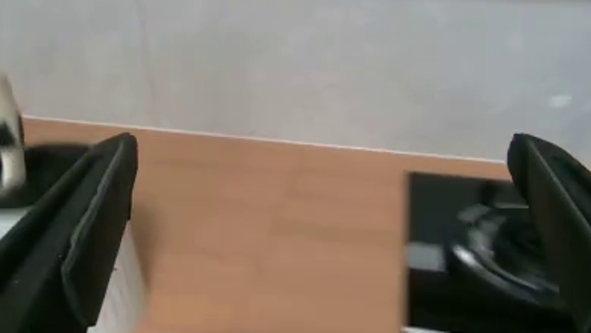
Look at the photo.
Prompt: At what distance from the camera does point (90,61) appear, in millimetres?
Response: 978 mm

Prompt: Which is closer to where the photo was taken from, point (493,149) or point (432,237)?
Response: Point (432,237)

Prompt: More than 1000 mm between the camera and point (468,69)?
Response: No

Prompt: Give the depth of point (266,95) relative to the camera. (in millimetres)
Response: 945 mm

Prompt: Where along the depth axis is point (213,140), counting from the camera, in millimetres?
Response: 958 mm

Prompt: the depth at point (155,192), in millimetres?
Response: 800 mm

